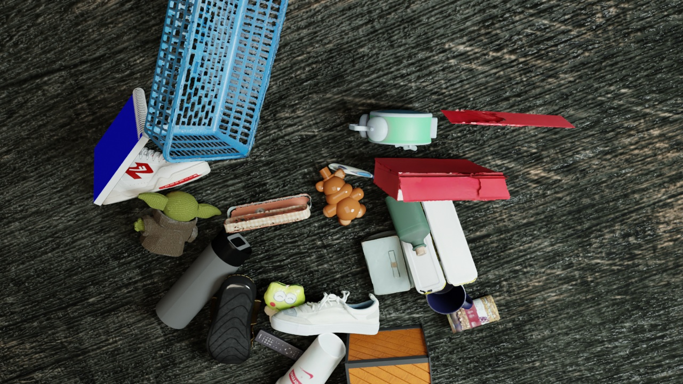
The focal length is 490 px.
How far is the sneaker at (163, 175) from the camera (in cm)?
102.4
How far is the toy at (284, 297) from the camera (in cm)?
109.6
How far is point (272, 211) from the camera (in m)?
1.01
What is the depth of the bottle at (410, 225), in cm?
97.3
